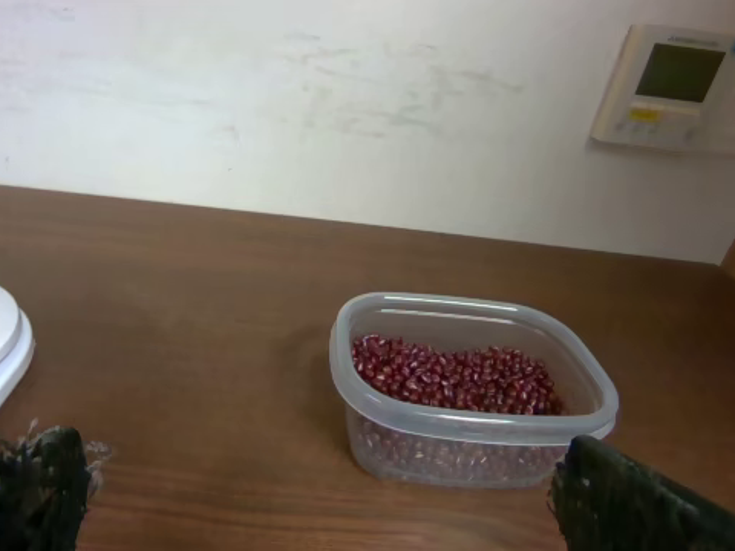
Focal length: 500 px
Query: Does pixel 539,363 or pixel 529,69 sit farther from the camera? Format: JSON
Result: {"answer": "pixel 529,69"}
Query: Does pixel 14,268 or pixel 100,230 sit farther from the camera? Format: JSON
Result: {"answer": "pixel 100,230"}
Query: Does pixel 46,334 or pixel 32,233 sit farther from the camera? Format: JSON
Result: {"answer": "pixel 32,233"}
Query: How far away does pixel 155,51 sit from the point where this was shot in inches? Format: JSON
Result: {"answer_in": 20.1}
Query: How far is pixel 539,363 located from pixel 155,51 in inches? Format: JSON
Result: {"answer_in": 19.0}
